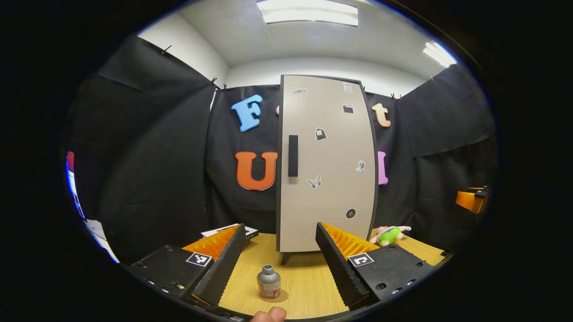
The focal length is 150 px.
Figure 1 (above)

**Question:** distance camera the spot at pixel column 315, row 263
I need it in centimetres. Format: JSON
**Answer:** {"answer_cm": 47.3}

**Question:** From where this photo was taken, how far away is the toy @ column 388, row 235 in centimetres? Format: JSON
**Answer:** {"answer_cm": 46.6}

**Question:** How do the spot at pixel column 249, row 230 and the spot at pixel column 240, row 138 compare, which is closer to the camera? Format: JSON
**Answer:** {"answer": "spot at pixel column 249, row 230"}

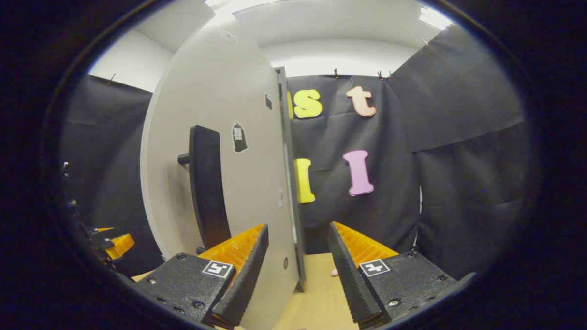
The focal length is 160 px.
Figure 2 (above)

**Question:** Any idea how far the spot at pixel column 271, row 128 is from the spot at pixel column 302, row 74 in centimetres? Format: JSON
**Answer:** {"answer_cm": 97.5}

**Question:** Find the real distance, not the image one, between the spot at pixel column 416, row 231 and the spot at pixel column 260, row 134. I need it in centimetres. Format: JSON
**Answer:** {"answer_cm": 118.7}

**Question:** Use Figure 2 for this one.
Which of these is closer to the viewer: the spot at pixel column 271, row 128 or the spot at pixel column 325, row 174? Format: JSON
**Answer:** {"answer": "spot at pixel column 271, row 128"}

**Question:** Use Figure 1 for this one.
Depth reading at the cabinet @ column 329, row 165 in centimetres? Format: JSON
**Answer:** {"answer_cm": 48.3}

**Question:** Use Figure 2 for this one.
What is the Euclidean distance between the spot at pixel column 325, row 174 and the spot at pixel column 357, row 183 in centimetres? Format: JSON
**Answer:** {"answer_cm": 21.1}

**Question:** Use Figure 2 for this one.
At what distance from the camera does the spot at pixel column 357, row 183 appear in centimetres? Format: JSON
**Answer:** {"answer_cm": 85.9}

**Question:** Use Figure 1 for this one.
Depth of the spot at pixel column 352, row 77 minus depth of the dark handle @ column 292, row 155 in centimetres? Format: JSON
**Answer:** {"answer_cm": 86.4}

